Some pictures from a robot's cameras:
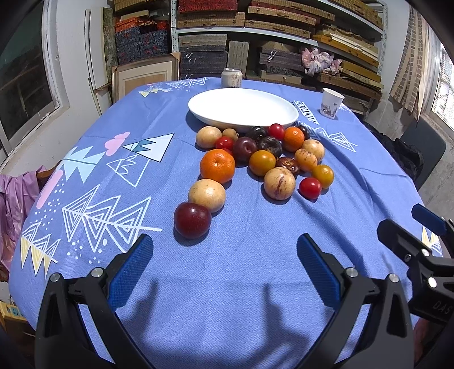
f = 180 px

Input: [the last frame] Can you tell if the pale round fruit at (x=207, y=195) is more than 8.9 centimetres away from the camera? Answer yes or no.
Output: Yes.
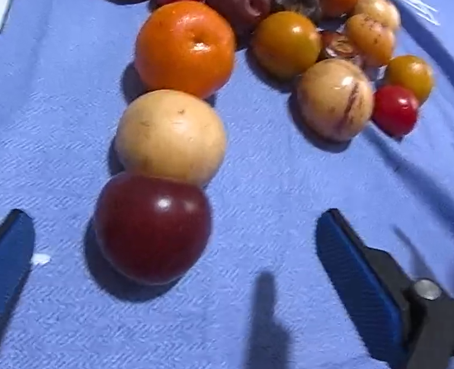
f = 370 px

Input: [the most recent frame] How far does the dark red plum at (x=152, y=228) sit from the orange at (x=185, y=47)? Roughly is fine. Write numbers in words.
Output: Eight centimetres.
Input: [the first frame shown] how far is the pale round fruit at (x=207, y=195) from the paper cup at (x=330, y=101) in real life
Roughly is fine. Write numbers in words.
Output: Forty-seven centimetres.
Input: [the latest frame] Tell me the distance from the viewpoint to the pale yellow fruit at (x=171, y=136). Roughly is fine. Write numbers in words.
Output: Thirteen centimetres.
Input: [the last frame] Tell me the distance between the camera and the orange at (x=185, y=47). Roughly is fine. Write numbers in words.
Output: Fourteen centimetres.
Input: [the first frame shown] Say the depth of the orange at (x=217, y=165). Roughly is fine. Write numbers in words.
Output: Twenty-two centimetres.
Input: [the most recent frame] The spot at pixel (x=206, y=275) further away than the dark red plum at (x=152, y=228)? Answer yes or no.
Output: Yes.
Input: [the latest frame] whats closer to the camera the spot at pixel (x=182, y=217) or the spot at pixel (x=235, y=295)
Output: The spot at pixel (x=182, y=217).
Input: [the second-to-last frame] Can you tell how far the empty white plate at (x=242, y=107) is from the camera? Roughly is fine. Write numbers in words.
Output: Forty-two centimetres.
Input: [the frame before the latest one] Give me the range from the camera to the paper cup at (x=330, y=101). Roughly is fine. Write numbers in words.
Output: Forty centimetres.
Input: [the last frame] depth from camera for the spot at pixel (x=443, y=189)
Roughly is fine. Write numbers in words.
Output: Twenty-one centimetres.
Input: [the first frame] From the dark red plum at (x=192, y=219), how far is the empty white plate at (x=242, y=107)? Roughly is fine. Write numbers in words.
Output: Thirty-six centimetres.
